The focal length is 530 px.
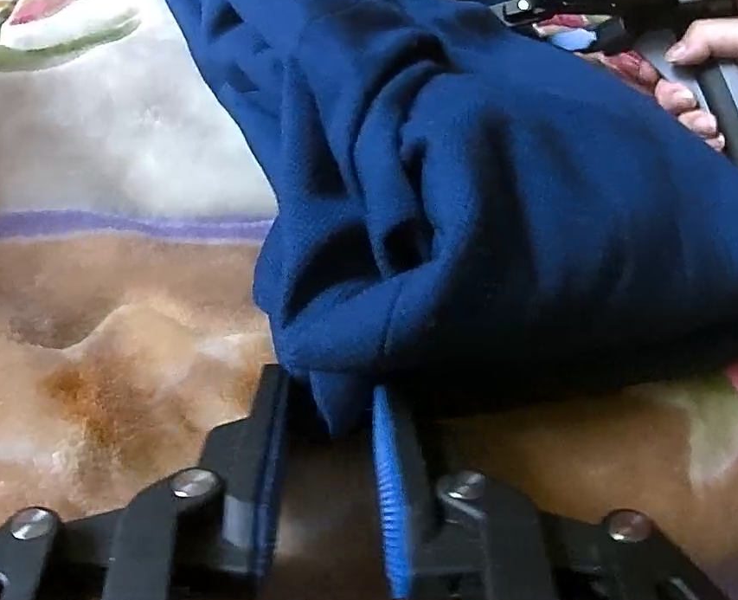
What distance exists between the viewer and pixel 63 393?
101 mm

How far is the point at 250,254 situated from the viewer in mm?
159

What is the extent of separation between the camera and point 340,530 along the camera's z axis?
10.7 centimetres

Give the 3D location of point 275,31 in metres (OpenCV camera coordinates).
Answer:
(-0.028, -0.081, 0.146)

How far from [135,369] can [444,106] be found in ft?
0.305

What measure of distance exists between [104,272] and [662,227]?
151mm

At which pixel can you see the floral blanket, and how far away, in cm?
(16,157), 16.2 cm

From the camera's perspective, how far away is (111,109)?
0.190 m

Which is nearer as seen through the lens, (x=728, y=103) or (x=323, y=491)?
(x=323, y=491)

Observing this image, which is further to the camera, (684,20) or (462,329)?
(684,20)

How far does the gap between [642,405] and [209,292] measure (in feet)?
0.445

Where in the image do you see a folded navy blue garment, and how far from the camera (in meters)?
(501, 157), 0.109 meters

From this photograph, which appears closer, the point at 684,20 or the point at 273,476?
the point at 273,476

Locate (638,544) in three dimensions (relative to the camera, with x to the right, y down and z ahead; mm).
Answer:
(41, 37, 67)

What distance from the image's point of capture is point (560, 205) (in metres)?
0.110

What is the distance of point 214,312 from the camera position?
13.9cm

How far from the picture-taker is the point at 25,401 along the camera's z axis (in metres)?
0.095

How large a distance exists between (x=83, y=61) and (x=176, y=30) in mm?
54

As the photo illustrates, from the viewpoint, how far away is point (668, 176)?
127 millimetres
